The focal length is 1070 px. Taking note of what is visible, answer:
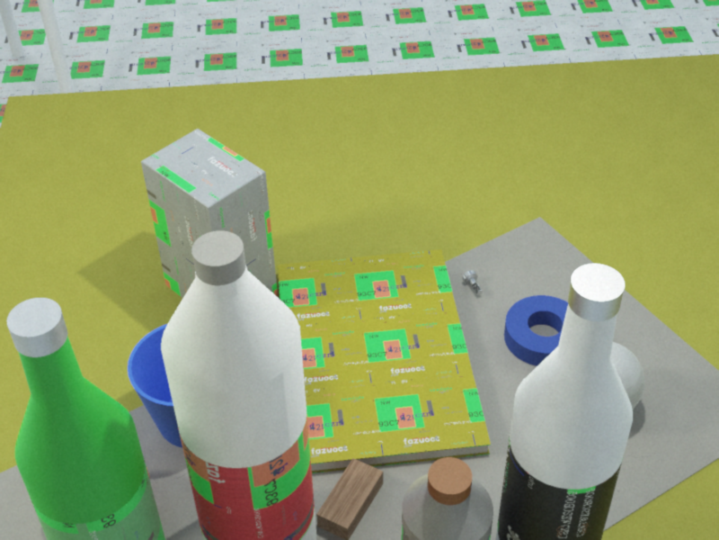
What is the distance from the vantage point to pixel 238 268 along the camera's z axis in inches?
24.49

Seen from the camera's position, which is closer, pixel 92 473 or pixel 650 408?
pixel 92 473

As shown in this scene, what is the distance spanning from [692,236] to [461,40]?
5.115ft

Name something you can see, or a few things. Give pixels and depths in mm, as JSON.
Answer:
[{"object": "book", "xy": [383, 361], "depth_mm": 949}, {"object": "box", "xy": [207, 202], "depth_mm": 894}, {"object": "bottle", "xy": [240, 400], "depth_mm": 653}]

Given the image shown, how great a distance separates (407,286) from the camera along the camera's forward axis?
1.015 m

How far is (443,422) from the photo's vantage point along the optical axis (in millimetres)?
900

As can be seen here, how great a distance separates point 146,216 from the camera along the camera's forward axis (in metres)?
1.117

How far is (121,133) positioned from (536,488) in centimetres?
71.1

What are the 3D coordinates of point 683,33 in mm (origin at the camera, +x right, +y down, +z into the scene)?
(774, -564, 2555)

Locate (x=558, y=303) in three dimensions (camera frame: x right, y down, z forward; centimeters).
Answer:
(18.4, 3.1, 98.9)

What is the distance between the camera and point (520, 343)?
95.5 cm

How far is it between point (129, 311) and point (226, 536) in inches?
12.60

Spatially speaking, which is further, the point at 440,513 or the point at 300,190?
the point at 300,190

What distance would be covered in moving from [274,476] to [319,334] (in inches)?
10.59

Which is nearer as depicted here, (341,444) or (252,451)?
(252,451)

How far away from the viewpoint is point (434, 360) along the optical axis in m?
0.949

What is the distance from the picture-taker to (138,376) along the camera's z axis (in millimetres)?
883

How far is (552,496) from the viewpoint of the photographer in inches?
27.55
